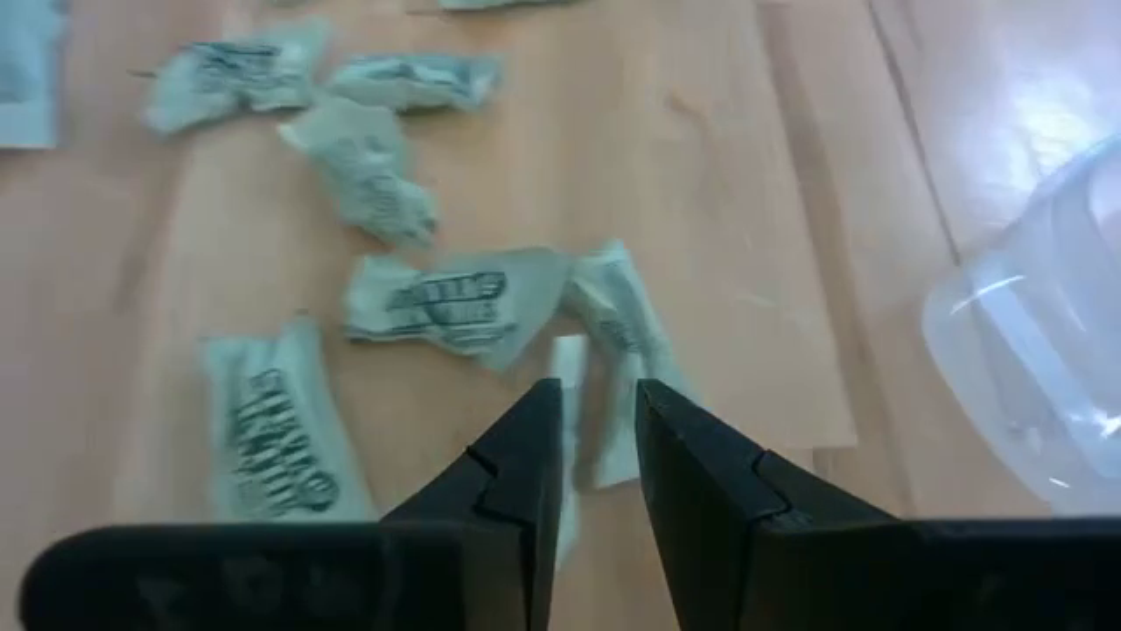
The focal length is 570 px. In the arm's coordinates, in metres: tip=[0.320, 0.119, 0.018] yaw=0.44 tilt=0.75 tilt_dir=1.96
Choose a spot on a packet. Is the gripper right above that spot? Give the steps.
Packet: pixel (626, 316)
Where the gripper would land: (596, 438)
Offset right in the image ≈ 0.006 m
Offset up in the image ≈ 0.028 m
Image right, in the arm's axes = (cos(yaw), sin(yaw)) = (cos(0.44), sin(0.44)) = (0.905, 0.426)
Image up, in the arm's axes = (-sin(yaw), cos(yaw)) = (-0.426, 0.905)
Move = offset right × image right + offset up × image up = 0.006 × (0.905, 0.426) + 0.028 × (-0.426, 0.905) = (-0.006, 0.028) m
New position = tip + move = (0.320, 0.119) + (-0.006, 0.028) = (0.314, 0.147) m
Distance to move = √((-0.006)² + 0.028²) = 0.029 m
Lined up (within 0.02 m)? 0.029 ≥ 0.02, so no
